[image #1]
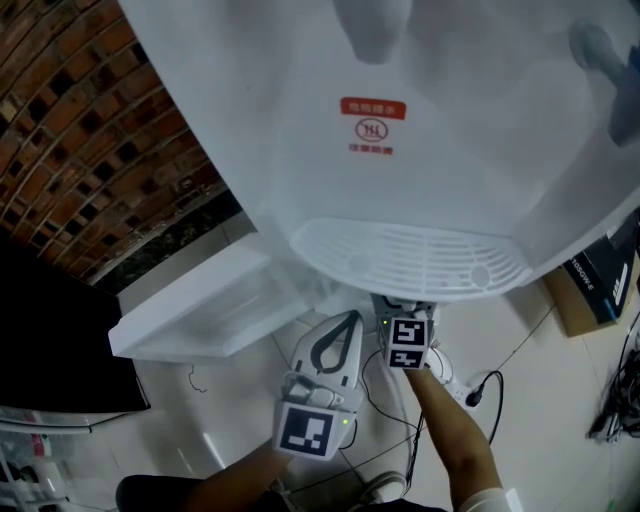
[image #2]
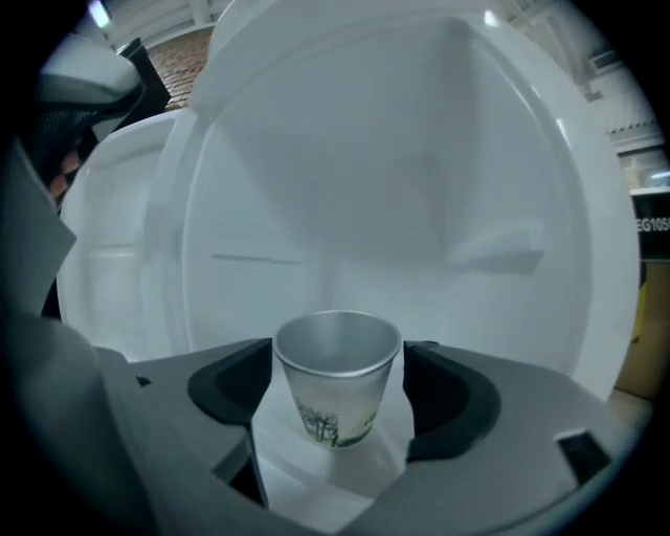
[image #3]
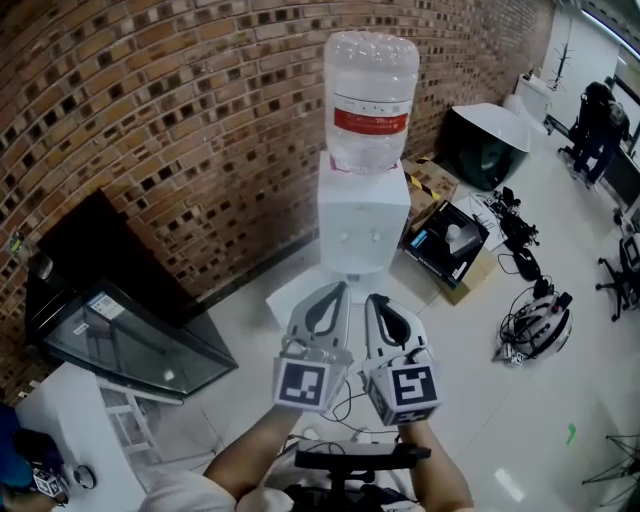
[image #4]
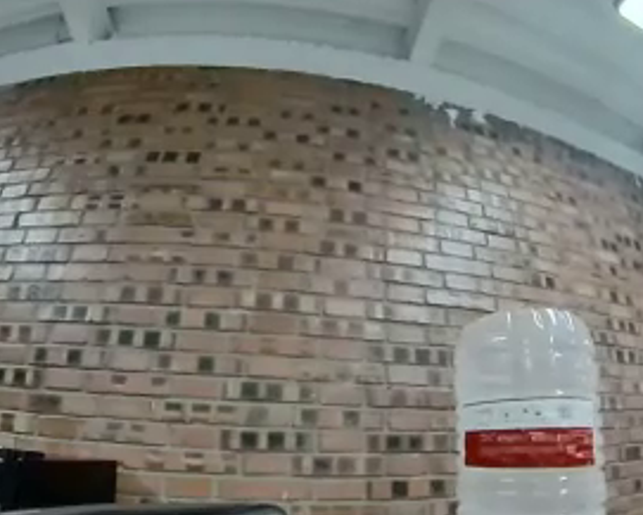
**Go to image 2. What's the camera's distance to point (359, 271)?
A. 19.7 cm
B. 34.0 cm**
B

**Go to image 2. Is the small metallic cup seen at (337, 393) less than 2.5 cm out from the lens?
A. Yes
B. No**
B

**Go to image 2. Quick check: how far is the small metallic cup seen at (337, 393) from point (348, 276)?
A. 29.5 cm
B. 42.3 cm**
A

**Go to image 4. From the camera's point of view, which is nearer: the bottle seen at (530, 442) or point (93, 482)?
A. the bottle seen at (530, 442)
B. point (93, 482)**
A

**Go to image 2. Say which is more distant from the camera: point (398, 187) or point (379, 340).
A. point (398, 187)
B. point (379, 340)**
A

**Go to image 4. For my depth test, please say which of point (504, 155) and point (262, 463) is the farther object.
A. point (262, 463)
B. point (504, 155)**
B

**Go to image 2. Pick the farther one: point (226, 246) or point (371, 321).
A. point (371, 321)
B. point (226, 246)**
B

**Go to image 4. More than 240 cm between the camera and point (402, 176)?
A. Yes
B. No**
B

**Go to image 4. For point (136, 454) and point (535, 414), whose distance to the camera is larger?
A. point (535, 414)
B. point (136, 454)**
B

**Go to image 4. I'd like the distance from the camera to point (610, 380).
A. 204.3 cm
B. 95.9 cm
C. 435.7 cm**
B

